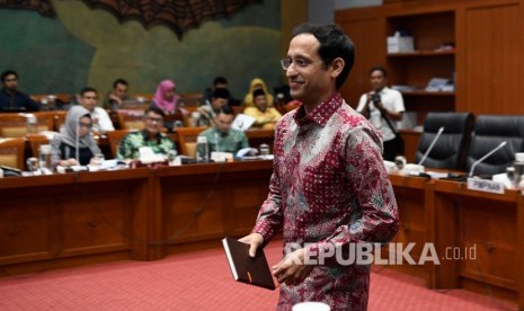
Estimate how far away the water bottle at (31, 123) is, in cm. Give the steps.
Edges: (30, 113), (33, 133)
Actual size ≈ 19.1 cm
Size in pixels = √((33 - 30)² + (133 - 113)²) = 20 px
Focal length ≈ 760 px
Depth = focal length × actual size / size in pixels = 760 × 19.1 / 20 = 725.8 cm
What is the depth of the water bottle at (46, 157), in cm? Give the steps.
Edges: (44, 144), (46, 174)
Actual size ≈ 21.8 cm
Size in pixels = √((46 - 44)² + (174 - 144)²) = 30 px
Depth = focal length × actual size / size in pixels = 760 × 21.8 / 30 = 552.3 cm
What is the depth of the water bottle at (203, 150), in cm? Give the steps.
Edges: (203, 136), (202, 162)
Actual size ≈ 20.8 cm
Size in pixels = √((203 - 202)² + (162 - 136)²) = 26 px
Depth = focal length × actual size / size in pixels = 760 × 20.8 / 26 = 608.0 cm
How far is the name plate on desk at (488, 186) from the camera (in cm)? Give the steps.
Edges: (466, 182), (505, 188)
Actual size ≈ 21.9 cm
Size in pixels = √((505 - 466)² + (188 - 182)²) = 39 px
Depth = focal length × actual size / size in pixels = 760 × 21.9 / 39 = 426.8 cm
